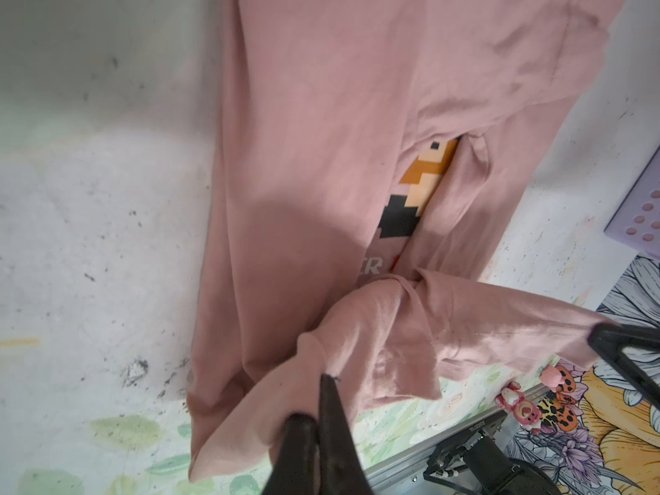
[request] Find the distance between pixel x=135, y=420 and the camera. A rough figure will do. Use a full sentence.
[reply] In this image, the depth of pixel x=135, y=420 is roughly 163 mm.
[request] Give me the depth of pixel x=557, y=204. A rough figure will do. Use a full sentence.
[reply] The camera's distance to pixel x=557, y=204 comes out to 282 mm.
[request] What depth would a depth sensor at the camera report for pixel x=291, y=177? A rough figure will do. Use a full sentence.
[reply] Pixel x=291, y=177 is at a depth of 118 mm.
